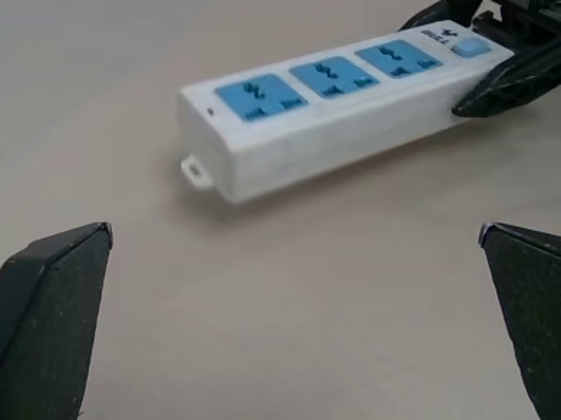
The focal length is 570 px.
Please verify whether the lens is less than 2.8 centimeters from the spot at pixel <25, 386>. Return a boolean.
false
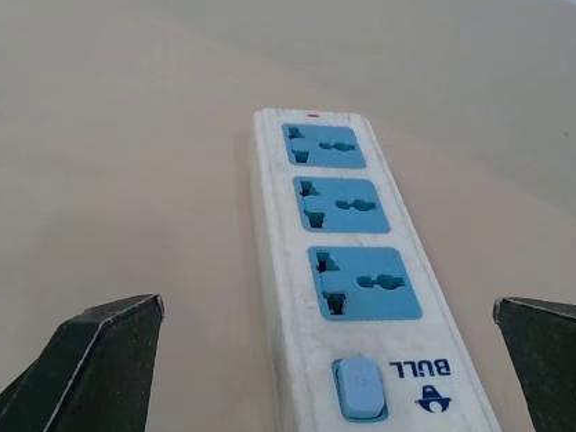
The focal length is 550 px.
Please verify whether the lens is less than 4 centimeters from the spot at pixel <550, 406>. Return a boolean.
false
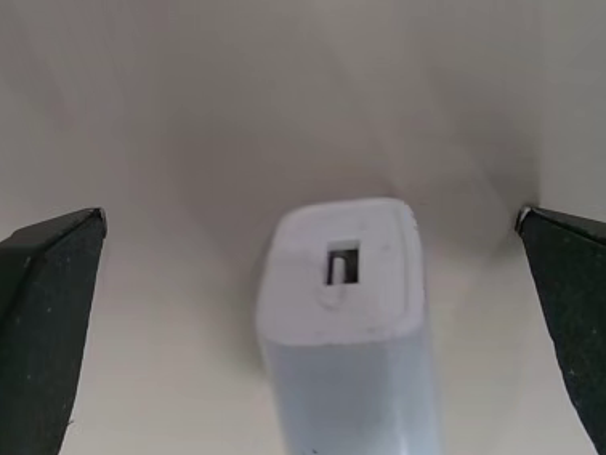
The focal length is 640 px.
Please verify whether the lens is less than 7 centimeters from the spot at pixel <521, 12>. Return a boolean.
false
